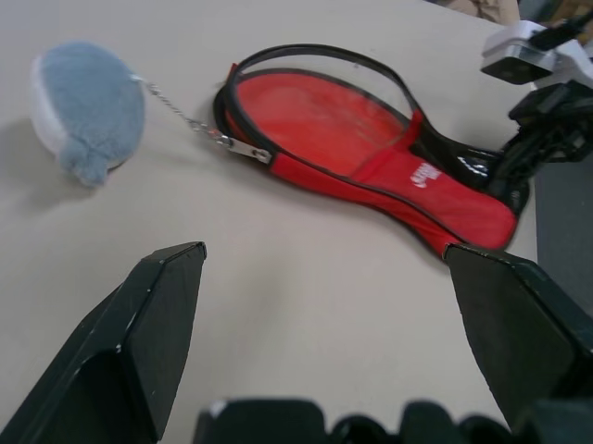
Distance from camera to the point at (560, 147): does it exceed 10 centimetres? Reply YES or NO.
Answer: YES.
Which lies at the greater depth: the point at (311, 118) or the point at (473, 259)?
Answer: The point at (311, 118).
If I'm looking through this camera, how far away is the point at (146, 267)?
Answer: 7 centimetres.
Compute the depth of the point at (564, 121) in camera coordinates.
Answer: 27 centimetres.
Depth reading at the point at (523, 215)?
Answer: 30 centimetres.
What's the depth of the point at (581, 113) in this frame?
Answer: 26 centimetres.
